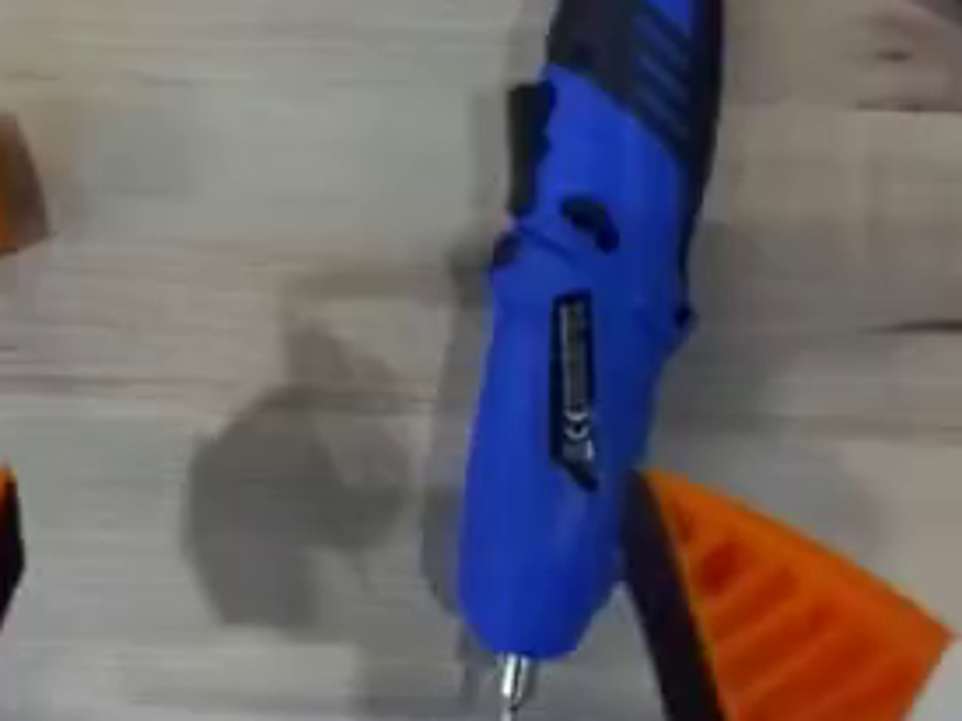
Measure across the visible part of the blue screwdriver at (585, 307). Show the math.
Real span ≈ 5.2 cm
Edge pixels: (491, 296), (689, 321)
Span in the image = √((689 - 491)² + (321 - 296)²) = 200 px
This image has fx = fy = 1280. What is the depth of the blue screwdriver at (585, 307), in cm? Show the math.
Depth = focal length × real span / span in the image = 1280 × 5.2 / 200 = 33.3 cm
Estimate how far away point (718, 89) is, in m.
0.33
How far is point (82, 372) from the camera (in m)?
0.37
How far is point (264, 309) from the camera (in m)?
0.37
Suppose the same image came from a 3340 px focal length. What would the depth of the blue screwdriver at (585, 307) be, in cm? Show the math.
Depth = focal length × real span / span in the image = 3340 × 5.2 / 200 = 86.8 cm
